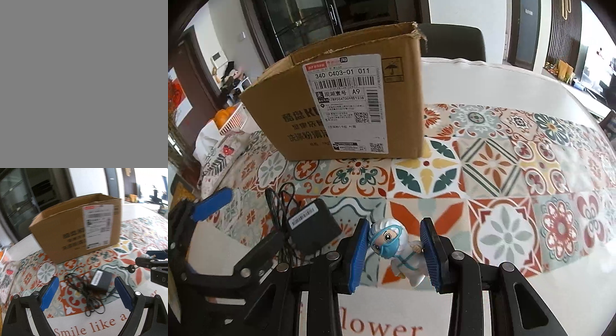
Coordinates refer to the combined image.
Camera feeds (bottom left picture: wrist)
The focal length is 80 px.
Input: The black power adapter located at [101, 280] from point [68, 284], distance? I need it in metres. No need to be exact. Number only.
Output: 0.09
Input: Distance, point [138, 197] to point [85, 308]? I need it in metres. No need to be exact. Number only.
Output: 3.43
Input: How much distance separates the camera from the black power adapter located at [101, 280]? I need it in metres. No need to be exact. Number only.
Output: 0.15
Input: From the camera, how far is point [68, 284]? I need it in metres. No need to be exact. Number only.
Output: 0.20
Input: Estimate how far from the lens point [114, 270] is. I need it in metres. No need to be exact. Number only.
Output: 0.20
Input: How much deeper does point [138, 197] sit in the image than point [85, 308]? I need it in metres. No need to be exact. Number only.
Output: 1.75
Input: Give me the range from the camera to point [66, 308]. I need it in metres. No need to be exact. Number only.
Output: 0.15
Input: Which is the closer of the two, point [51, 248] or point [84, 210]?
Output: point [84, 210]
